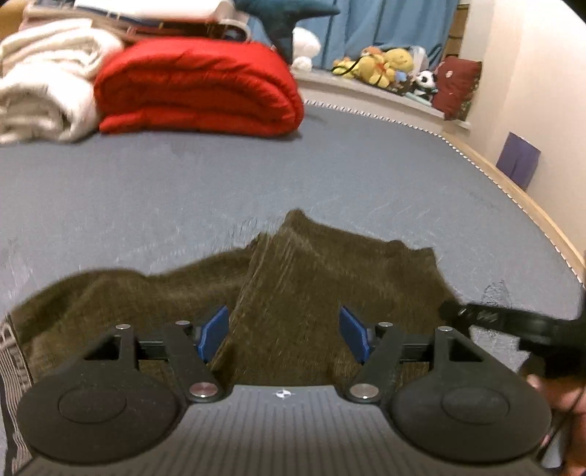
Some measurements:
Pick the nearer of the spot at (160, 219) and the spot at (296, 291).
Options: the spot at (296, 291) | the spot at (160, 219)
the spot at (296, 291)
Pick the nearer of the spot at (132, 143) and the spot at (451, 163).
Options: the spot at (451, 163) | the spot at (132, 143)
the spot at (132, 143)
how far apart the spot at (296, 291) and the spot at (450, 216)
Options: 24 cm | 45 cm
45 cm
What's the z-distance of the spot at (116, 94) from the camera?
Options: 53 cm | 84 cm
53 cm
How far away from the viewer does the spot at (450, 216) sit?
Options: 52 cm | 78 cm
52 cm
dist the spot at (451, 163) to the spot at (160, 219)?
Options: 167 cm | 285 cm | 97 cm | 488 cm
97 cm
